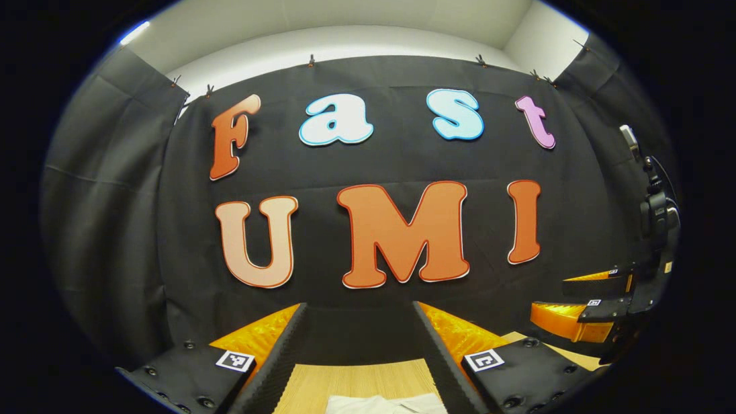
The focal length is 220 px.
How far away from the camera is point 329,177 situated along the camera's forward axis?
1.570ft

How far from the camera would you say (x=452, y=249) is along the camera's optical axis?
1.452 feet

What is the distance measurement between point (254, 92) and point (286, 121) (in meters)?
0.235

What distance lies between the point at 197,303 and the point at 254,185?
49.7 cm

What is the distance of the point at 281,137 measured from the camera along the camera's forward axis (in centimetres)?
51.1

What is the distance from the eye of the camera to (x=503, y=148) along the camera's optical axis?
475 millimetres

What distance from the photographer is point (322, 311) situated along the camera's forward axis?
44.7 centimetres

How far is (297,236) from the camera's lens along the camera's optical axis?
0.474m

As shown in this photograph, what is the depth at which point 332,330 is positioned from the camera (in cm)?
44.1

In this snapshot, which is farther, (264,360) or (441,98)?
(441,98)

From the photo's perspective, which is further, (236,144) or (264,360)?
(236,144)

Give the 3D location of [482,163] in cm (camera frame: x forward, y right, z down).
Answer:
(46.8, 28.6, -12.3)

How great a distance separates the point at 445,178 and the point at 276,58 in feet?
2.704

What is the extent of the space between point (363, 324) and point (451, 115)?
63.3 cm

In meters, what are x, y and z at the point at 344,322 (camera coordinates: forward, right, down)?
(0.445, -0.053, 0.317)

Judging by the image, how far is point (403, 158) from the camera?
47.0cm

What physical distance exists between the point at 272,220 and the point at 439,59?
751 mm

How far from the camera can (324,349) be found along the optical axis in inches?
17.03

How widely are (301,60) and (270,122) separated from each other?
375 millimetres

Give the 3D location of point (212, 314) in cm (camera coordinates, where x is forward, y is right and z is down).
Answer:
(44.8, -47.9, 37.9)

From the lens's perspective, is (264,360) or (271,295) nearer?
(264,360)
